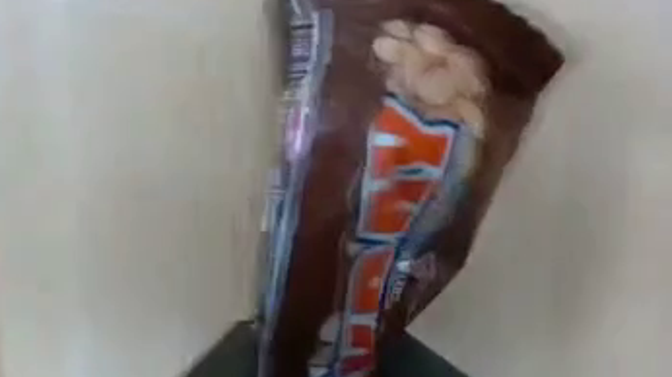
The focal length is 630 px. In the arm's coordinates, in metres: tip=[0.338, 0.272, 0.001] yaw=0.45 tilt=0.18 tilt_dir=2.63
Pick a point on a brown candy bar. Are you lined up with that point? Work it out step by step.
Brown candy bar: at (420, 67)
Going straight down, the gripper lands at: (316, 354)
Offset right in the picture ≈ 0.013 m
Offset up in the picture ≈ 0.047 m
Picture right, in the arm's axes = (cos(yaw), sin(yaw)) = (cos(0.45), sin(0.45)) = (0.900, 0.435)
Picture up, in the arm's axes = (-sin(yaw), cos(yaw)) = (-0.435, 0.900)
Move = offset right × picture right + offset up × picture up = 0.013 × (0.900, 0.435) + 0.047 × (-0.435, 0.900) = (-0.009, 0.048) m
Target = tip + move = (0.338, 0.272) + (-0.009, 0.048) = (0.329, 0.320) m
Length of the move = √((-0.009)² + 0.048²) = 0.049 m
Lined up (within 0.02 m)? 0.049 ≥ 0.02, so no
